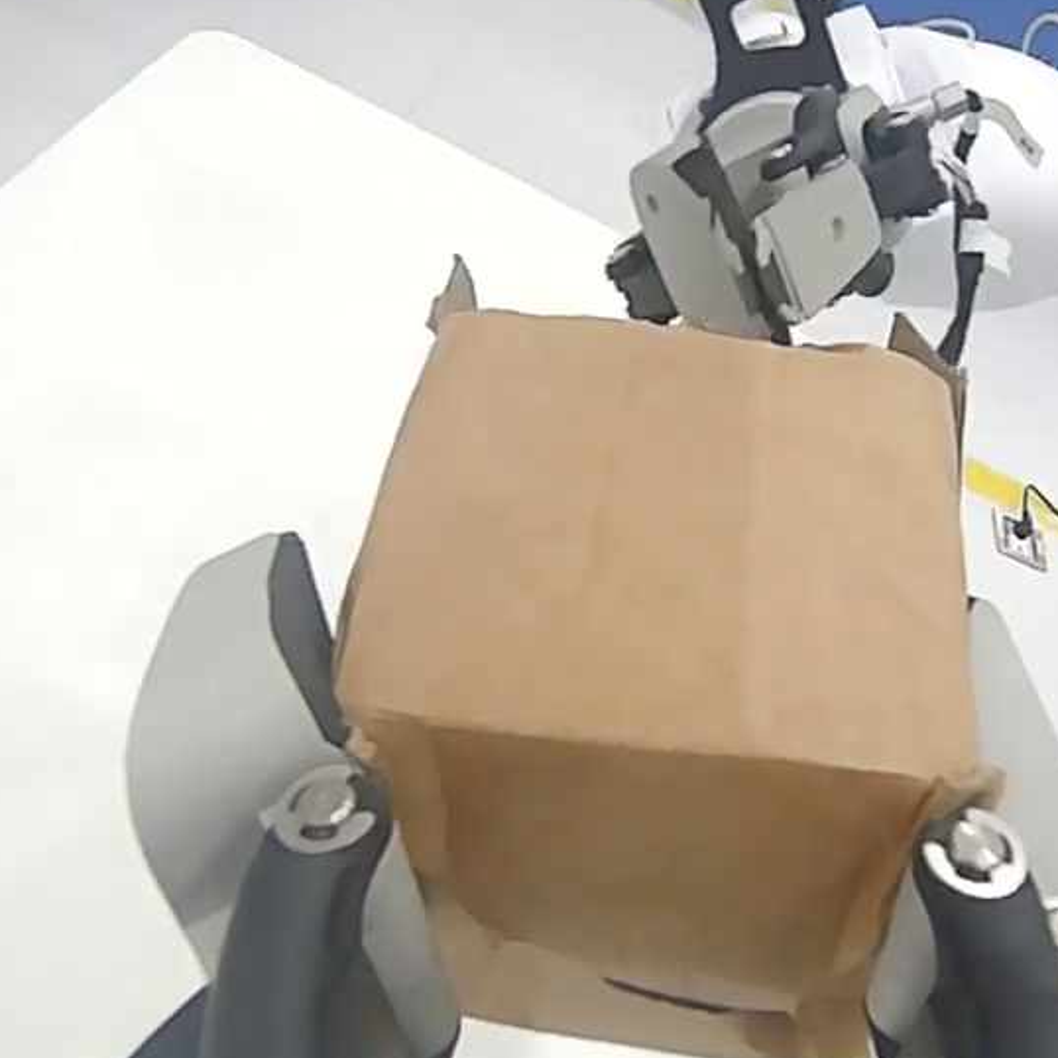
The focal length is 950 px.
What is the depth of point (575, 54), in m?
2.263
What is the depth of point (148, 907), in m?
0.342
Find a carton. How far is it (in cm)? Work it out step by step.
Location: (661, 561)
Endpoints: (337, 656), (974, 722)
Span in the image = √((974 − 337)² + (722 − 656)²) = 640 px
Real span ≈ 6.8 cm
Depth = focal length × real span ÷ span in the image = 950 × 6.8 ÷ 640 = 10.1 cm
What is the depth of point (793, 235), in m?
0.189
